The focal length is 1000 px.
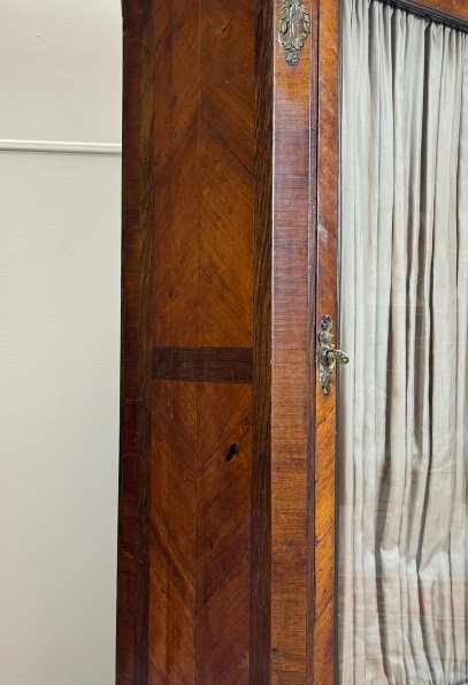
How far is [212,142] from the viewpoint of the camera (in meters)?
1.96

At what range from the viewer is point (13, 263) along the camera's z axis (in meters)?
2.74

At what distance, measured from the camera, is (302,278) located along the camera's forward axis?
1806mm

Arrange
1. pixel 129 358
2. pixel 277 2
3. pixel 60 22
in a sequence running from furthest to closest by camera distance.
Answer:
pixel 60 22 → pixel 129 358 → pixel 277 2

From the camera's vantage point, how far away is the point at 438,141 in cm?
208

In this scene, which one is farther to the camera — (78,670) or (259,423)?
(78,670)

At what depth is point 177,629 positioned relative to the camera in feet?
6.70

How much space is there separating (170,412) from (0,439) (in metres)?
0.85

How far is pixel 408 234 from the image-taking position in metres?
2.03

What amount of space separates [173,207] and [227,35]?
1.19 feet

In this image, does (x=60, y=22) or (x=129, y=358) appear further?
(x=60, y=22)

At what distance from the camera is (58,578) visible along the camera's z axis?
9.09 feet

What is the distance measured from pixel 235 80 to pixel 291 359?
0.55 metres

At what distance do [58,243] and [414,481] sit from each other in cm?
123

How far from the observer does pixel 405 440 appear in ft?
6.66

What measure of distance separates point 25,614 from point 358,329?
4.52ft

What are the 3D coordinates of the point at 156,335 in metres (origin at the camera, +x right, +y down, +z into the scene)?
(-0.16, -0.01, 2.10)

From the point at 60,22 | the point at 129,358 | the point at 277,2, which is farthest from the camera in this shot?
the point at 60,22

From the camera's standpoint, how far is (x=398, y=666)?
201 centimetres

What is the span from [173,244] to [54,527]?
1.06 meters

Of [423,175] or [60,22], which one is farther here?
[60,22]

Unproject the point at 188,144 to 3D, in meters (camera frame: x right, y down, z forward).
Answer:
(-0.09, -0.40, 2.02)

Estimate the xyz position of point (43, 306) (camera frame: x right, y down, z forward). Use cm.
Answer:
(-51, -10, 275)
